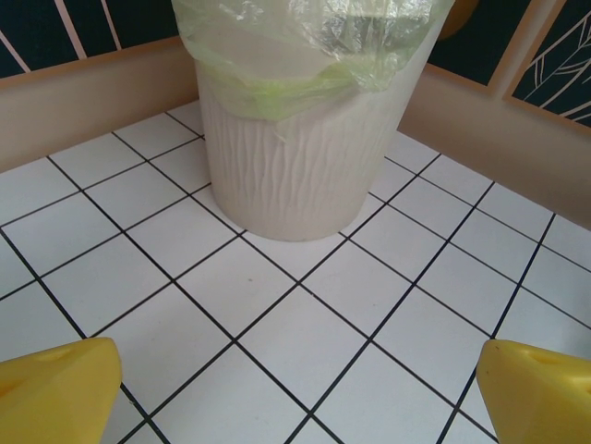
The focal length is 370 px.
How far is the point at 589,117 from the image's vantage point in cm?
54.0

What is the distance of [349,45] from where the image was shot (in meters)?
0.259

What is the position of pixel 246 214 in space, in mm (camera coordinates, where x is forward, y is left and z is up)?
(444, 58, 12)

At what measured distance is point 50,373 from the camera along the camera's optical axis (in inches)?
2.80

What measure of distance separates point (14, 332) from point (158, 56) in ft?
1.470

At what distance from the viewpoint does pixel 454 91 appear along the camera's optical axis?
64.4 cm

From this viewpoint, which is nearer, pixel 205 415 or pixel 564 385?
pixel 564 385

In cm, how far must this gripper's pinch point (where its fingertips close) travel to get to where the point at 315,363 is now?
28.6

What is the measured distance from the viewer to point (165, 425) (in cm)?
30.7

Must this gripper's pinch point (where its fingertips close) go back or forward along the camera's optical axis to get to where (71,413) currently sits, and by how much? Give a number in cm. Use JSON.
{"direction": "back", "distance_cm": 1.8}

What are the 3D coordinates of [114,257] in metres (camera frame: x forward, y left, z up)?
(0.417, 0.205, -0.038)

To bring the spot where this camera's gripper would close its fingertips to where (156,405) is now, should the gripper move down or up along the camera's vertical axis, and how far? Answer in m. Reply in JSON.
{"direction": "down", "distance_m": 0.124}

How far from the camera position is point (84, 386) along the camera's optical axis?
0.079 meters

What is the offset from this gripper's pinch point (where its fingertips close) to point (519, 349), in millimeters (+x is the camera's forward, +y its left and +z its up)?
(-10, -51, 5)

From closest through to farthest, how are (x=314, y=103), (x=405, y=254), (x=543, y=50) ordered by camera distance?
(x=314, y=103) < (x=405, y=254) < (x=543, y=50)

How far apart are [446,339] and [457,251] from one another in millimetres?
139

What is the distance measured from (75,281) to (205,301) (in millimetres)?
142

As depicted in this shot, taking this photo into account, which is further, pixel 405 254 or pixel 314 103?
pixel 405 254

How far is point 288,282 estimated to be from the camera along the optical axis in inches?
16.62

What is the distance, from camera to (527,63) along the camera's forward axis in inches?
21.91

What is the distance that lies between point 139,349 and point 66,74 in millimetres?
393

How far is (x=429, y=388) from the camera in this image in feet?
1.166

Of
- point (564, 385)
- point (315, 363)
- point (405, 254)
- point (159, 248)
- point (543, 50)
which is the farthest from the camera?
point (543, 50)

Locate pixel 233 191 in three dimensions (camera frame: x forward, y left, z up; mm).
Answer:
(427, 71, 37)

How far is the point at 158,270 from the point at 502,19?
2.003ft

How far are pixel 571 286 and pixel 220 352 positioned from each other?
1.469ft
